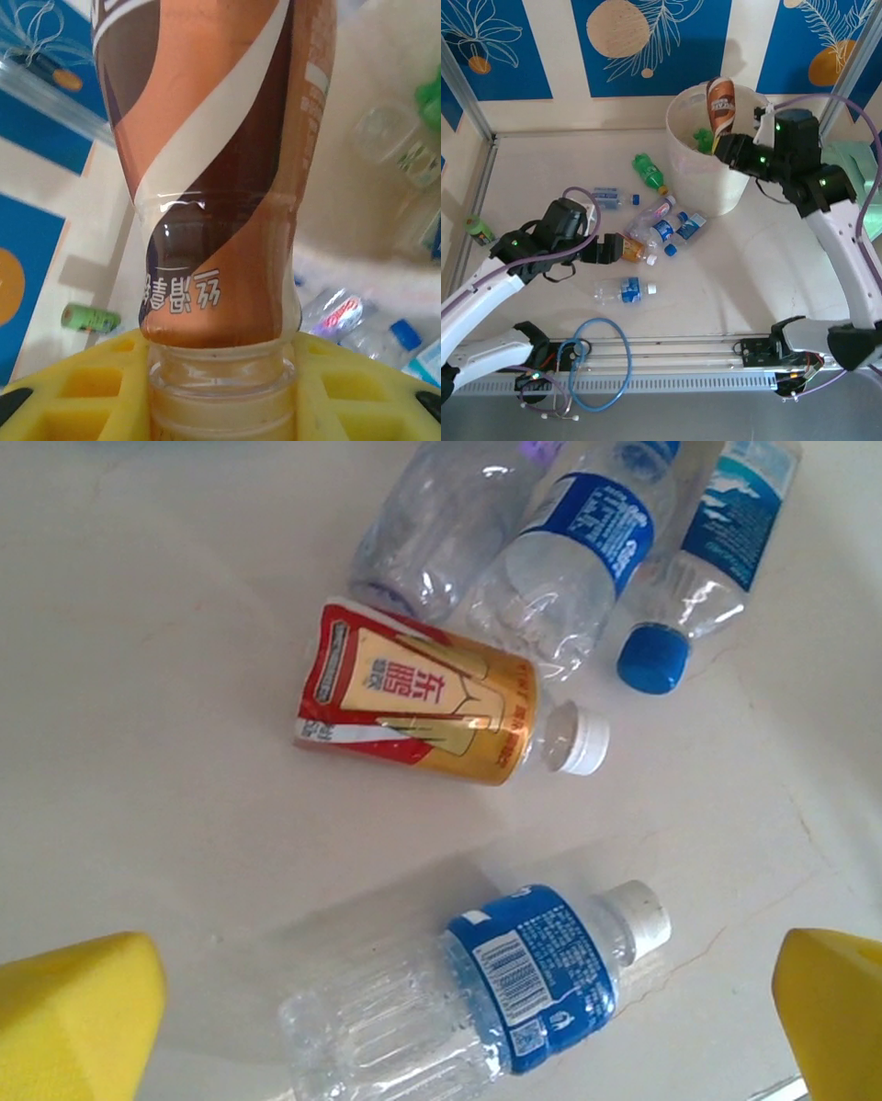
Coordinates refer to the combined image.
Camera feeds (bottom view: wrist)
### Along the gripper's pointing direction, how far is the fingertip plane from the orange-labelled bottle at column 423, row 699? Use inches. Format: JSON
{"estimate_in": 5.7}

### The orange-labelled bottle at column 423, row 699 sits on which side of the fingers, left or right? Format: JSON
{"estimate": "left"}

